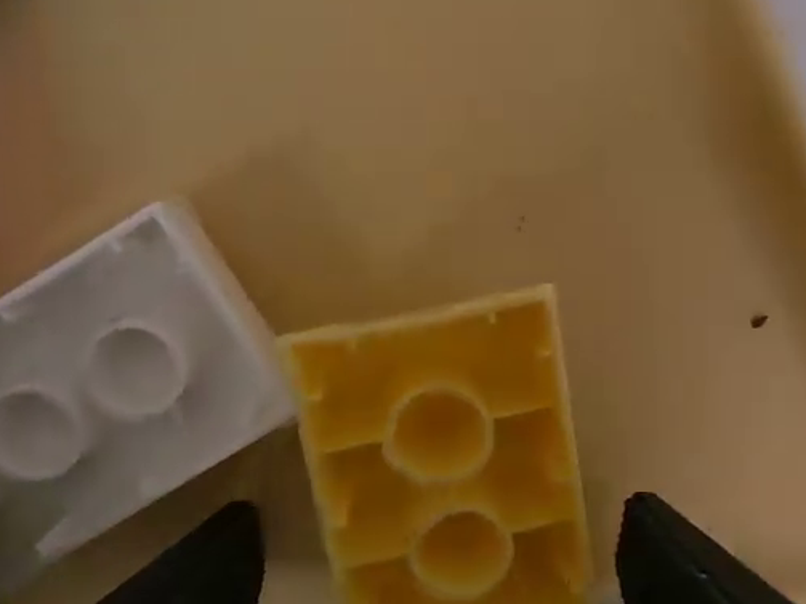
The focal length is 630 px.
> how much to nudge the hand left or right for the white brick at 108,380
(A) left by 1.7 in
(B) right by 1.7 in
A
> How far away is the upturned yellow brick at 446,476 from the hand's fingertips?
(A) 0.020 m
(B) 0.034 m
A
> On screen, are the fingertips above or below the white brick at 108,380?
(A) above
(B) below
B
